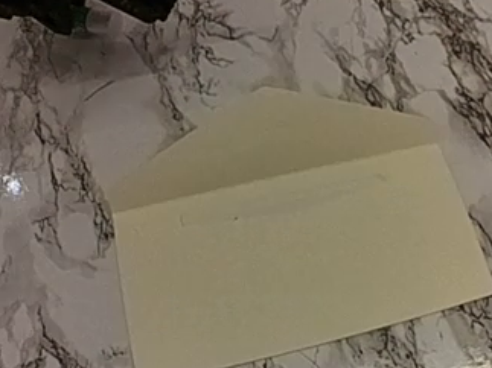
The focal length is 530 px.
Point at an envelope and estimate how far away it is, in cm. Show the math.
Position in the image: (302, 222)
Opposite edges: (118, 263), (449, 173)
Span in the image = √((449 - 118)² + (263 - 173)²) = 343 px
Physical span ≈ 21.9 cm
Distance from the camera = focal length × physical span / span in the image = 530 × 21.9 / 343 = 33.8 cm
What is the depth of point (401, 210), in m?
0.329
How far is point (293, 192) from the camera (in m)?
0.329
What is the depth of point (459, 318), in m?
0.302
